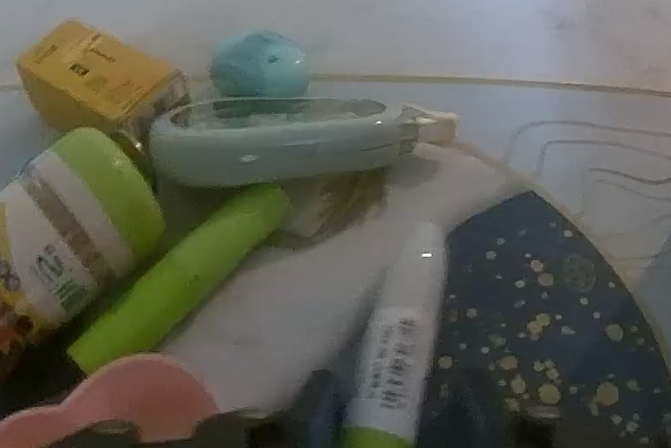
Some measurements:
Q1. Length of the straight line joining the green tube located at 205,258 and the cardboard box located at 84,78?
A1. 0.090 metres

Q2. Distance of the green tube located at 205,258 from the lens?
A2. 0.188 metres

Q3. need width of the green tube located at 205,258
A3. 0.018 metres

